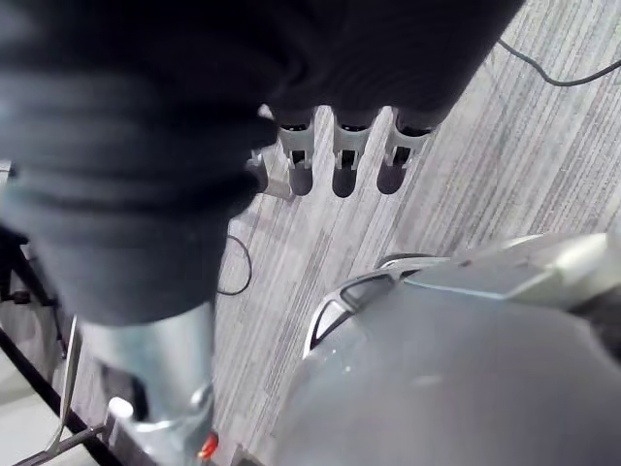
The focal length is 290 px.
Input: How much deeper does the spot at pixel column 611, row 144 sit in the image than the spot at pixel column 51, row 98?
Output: 39.2 cm
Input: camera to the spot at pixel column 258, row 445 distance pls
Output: 72.3 cm
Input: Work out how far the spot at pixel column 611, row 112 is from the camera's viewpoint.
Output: 43.2 cm
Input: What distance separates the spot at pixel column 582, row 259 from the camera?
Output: 15.6 cm
